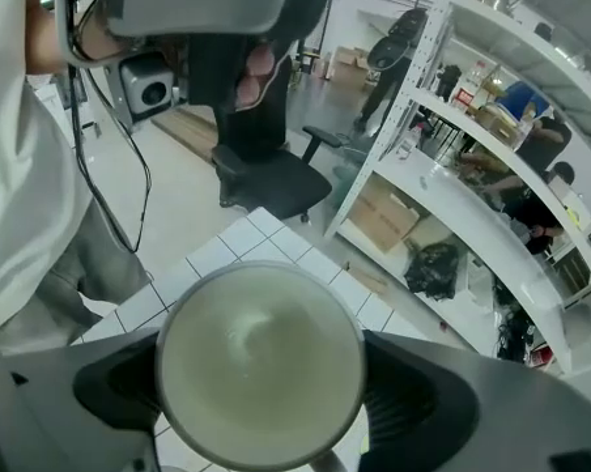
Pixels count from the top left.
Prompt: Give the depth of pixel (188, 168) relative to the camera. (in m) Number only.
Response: 1.58

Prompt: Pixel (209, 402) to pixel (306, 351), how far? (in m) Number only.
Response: 0.05

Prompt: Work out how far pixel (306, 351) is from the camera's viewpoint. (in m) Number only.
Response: 0.08

